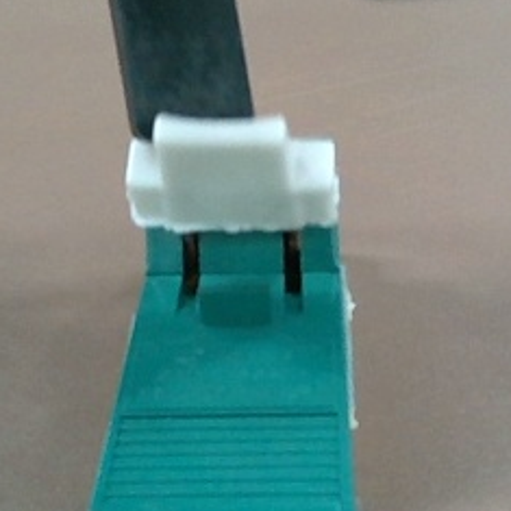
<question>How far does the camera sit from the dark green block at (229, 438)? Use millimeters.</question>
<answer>146mm, roughly.</answer>
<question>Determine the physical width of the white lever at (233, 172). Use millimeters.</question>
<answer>Maybe 24mm.</answer>
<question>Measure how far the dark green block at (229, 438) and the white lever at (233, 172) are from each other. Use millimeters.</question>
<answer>Around 53mm.</answer>
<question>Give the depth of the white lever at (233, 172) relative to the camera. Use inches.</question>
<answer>Roughly 7in.</answer>
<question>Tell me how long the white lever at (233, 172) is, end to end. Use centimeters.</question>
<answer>Probably 4cm.</answer>
